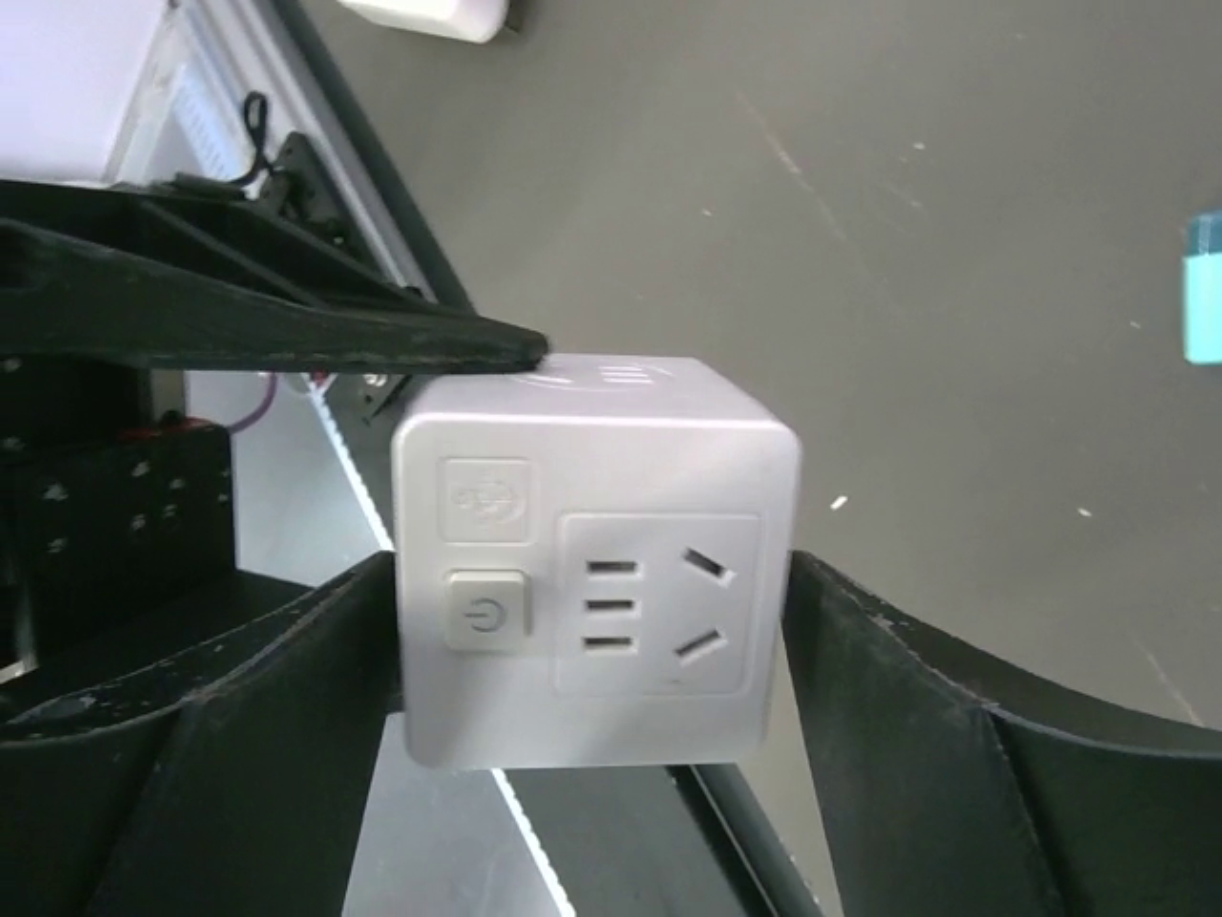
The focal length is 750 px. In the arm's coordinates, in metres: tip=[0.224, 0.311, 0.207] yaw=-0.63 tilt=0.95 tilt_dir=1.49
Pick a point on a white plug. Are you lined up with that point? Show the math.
White plug: pixel (596, 505)
Where the gripper would land, going straight down: (592, 566)
Error right in the picture: about 0.024 m
Error up in the picture: about 0.018 m
Picture right, in the arm's axes = (cos(yaw), sin(yaw)) = (cos(-0.63), sin(-0.63)) = (0.808, -0.589)
Picture up, in the arm's axes = (-sin(yaw), cos(yaw)) = (0.589, 0.808)
Move = error right * picture right + error up * picture up = 0.024 * (0.808, -0.589) + 0.018 * (0.589, 0.808) = (0.030, 0.000) m
New position = tip + move = (0.224, 0.311) + (0.030, 0.000) = (0.254, 0.311) m
Length of the move = sqrt(0.030^2 + 0.000^2) = 0.030 m
Lined up (within 0.02 m)? 0.030 >= 0.02, so no
